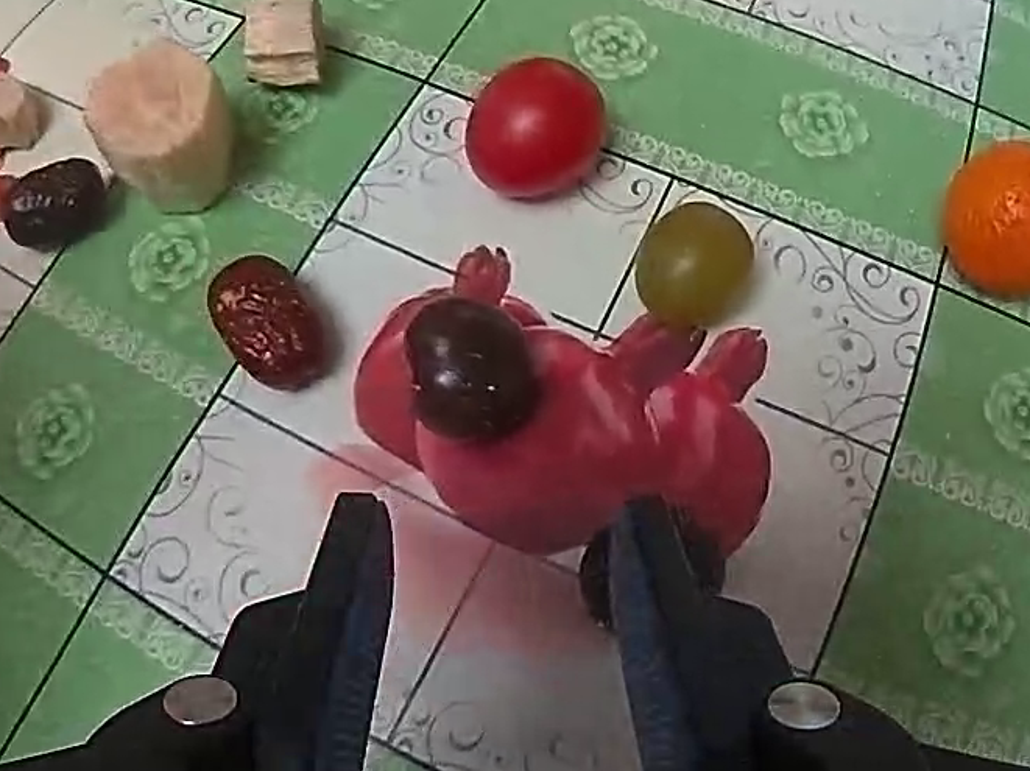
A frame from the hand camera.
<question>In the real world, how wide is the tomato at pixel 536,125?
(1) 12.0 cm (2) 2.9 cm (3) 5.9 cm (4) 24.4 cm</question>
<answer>2</answer>
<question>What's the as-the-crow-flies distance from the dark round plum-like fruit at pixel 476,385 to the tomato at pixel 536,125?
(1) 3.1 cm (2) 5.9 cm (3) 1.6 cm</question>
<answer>2</answer>
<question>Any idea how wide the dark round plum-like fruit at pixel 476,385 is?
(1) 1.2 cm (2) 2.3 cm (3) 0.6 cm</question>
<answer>2</answer>
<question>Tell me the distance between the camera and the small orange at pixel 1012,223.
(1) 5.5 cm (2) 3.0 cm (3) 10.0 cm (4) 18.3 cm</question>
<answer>4</answer>
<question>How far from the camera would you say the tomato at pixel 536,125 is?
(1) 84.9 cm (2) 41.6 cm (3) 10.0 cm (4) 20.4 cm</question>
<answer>4</answer>
